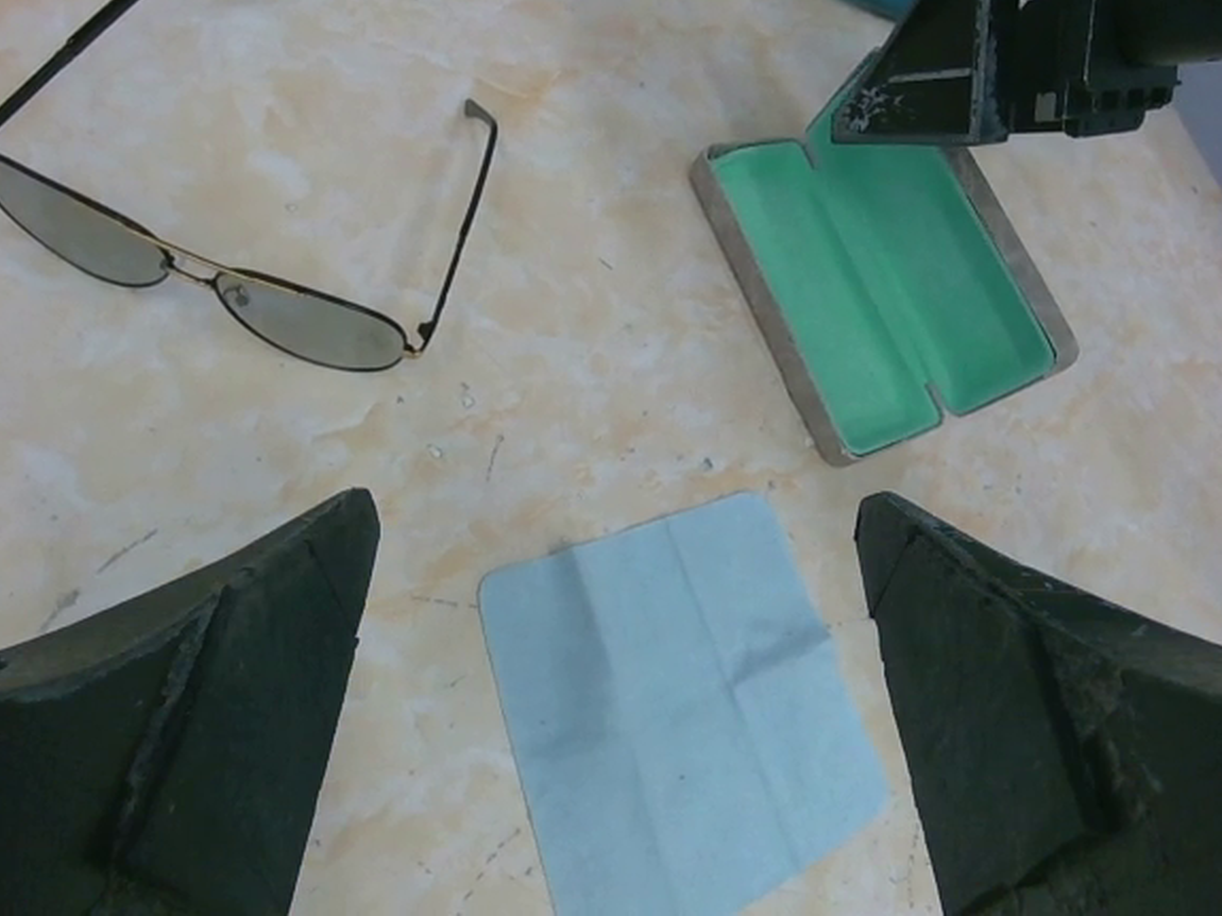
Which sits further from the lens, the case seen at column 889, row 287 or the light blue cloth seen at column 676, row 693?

the case

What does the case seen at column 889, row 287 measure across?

11.0 cm

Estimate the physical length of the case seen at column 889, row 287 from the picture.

15.4 cm

